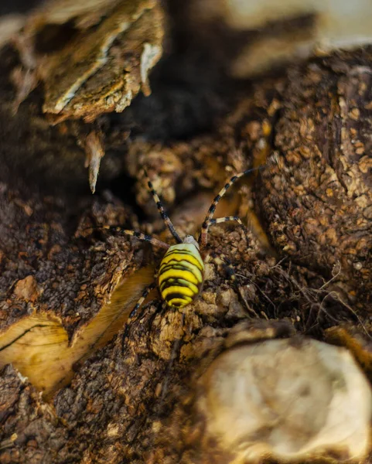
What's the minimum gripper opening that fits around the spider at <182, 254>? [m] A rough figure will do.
0.02
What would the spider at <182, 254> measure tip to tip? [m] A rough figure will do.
0.04
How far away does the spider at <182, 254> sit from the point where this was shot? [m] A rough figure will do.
0.11
